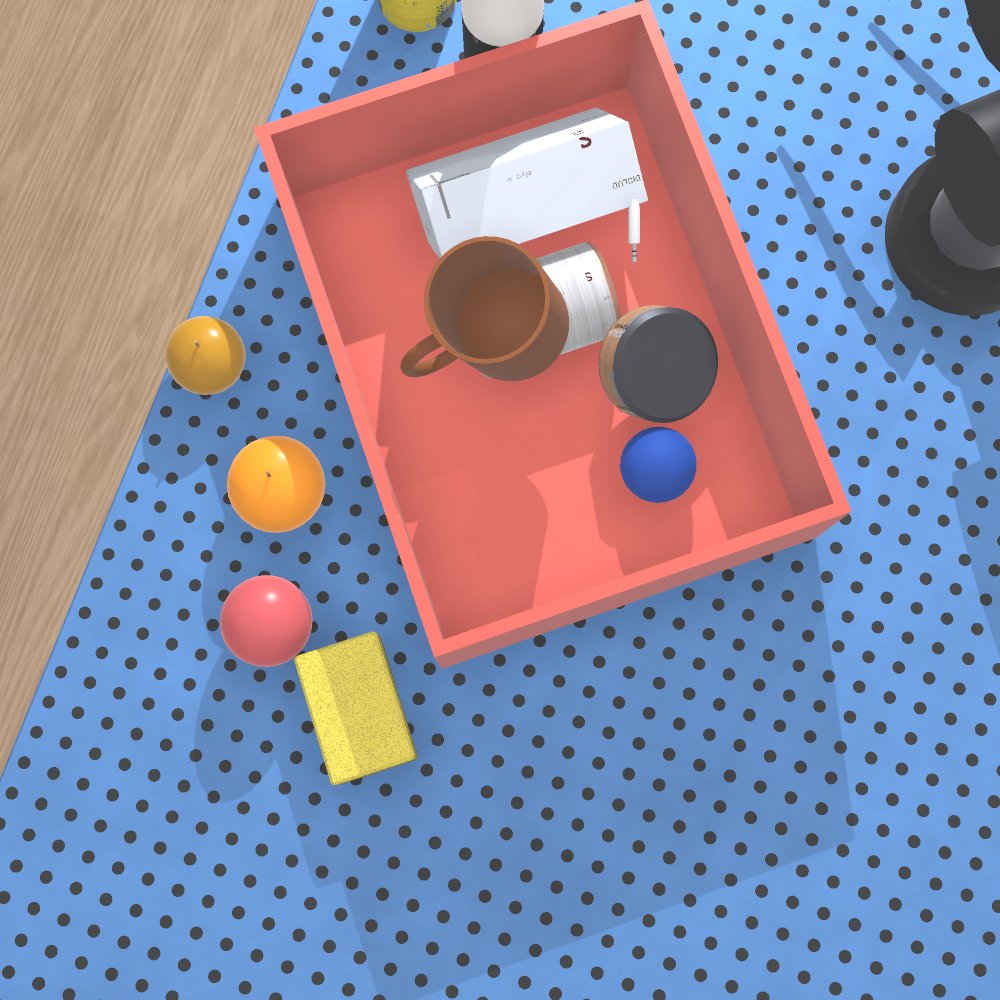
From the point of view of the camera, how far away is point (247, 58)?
6.916 feet

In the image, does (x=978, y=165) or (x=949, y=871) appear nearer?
(x=978, y=165)

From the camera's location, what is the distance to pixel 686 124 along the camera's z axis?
105.6cm

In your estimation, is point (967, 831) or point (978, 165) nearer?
point (978, 165)

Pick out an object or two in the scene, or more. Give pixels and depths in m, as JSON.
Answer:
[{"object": "sponge", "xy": [355, 708], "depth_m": 1.063}, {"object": "box", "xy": [530, 182], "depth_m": 1.064}]

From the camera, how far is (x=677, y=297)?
115.5 centimetres

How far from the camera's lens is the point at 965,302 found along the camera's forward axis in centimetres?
112.4

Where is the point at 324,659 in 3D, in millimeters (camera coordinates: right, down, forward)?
(-127, 115, 1069)

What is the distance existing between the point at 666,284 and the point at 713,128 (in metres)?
0.137

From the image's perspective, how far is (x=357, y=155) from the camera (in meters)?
1.138

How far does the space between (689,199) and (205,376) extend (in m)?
0.386

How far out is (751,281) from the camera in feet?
3.396

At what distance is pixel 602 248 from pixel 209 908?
22.89 inches

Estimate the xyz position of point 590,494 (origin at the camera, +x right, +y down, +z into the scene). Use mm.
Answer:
(69, -4, 1127)

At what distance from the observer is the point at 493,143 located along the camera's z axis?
3.726 ft

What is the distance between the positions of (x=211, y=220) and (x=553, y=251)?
102.5 centimetres

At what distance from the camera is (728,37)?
119.7cm
